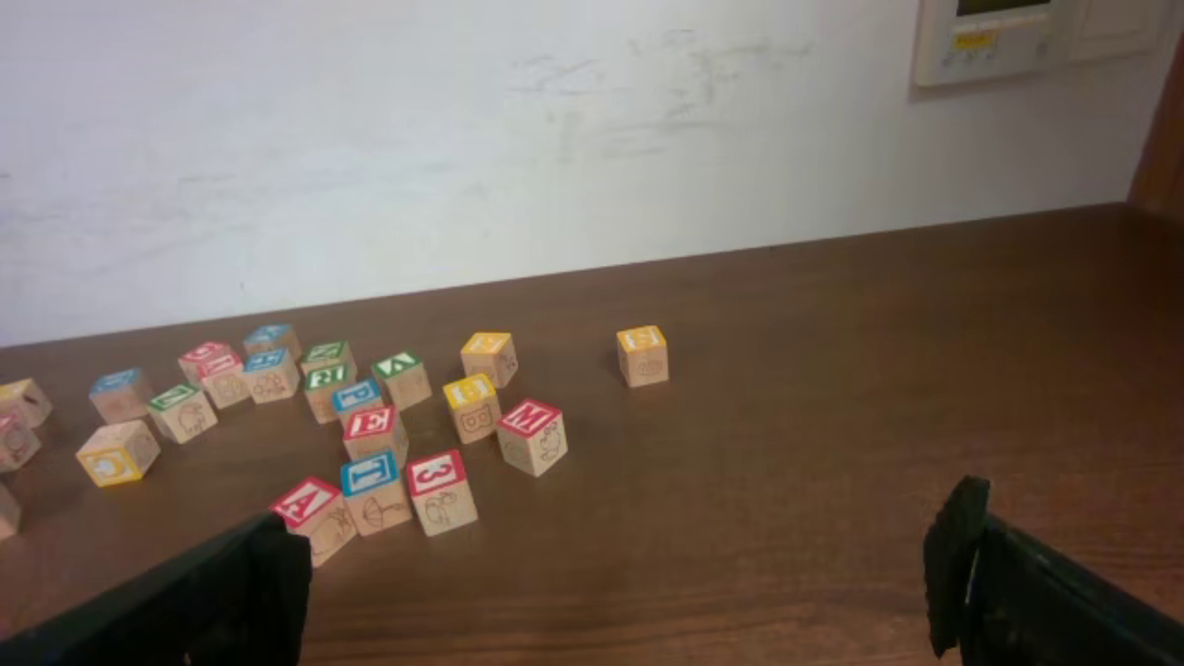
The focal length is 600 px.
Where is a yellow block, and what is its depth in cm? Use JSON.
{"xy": [467, 391], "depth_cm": 40.0}
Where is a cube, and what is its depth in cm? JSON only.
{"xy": [372, 483], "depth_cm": 33.0}
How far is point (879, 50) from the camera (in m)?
0.54
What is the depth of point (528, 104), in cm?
54.8
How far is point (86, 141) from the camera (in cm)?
54.8
